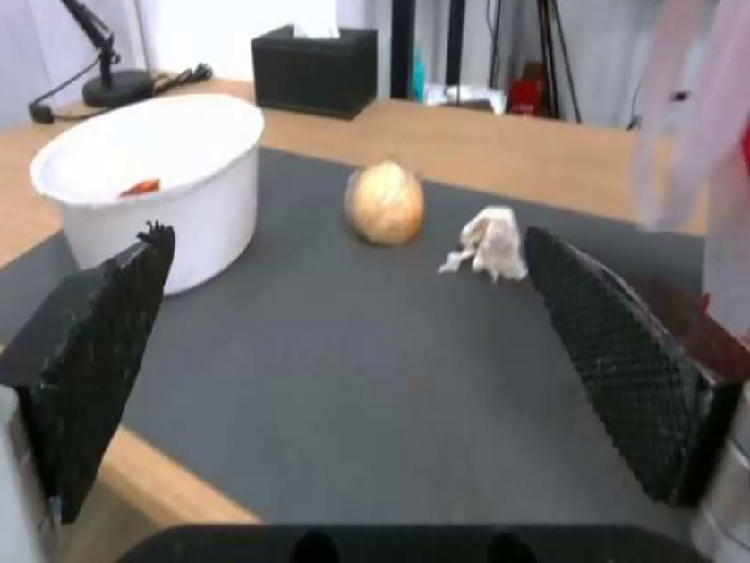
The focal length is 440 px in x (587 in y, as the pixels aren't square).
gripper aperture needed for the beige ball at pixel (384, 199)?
3.3 inches

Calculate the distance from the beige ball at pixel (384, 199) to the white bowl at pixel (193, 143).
10.2 inches

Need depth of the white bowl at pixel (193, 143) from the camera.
21.8 inches

